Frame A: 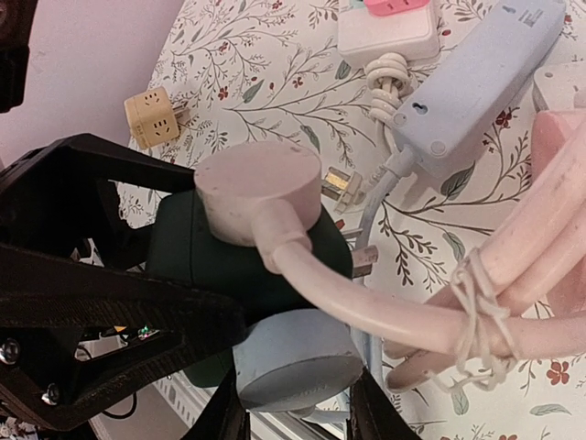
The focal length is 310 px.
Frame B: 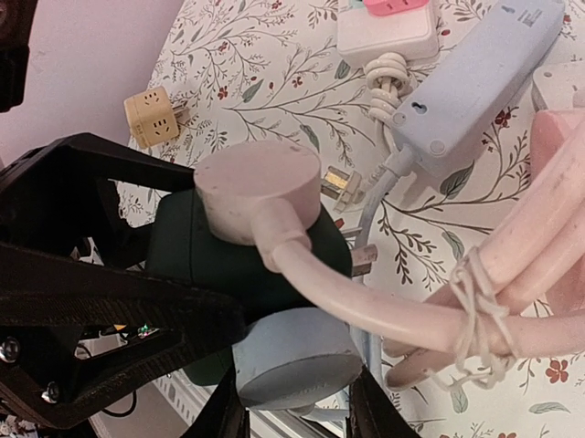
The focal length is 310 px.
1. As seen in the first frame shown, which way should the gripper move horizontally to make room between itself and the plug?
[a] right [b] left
[a]
